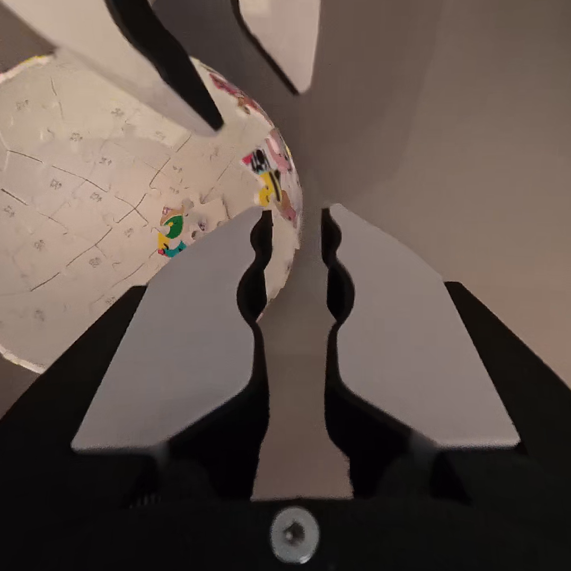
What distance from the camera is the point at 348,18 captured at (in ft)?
0.711

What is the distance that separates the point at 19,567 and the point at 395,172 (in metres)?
0.200

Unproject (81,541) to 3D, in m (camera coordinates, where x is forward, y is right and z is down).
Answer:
(0.055, -0.023, 0.029)

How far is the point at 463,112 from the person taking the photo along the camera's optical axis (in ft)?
0.660

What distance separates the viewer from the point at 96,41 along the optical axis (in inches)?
3.58

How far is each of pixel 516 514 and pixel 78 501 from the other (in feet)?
0.189

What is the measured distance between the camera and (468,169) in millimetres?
201

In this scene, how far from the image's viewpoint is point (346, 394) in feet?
0.240

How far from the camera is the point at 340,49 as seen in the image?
218mm

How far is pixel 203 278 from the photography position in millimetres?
99

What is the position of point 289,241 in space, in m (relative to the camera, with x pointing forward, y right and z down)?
(0.159, 0.002, -0.018)

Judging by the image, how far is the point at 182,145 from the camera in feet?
0.630

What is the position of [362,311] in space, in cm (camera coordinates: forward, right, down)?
(8.9, 1.6, 0.4)

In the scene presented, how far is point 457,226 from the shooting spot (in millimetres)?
203
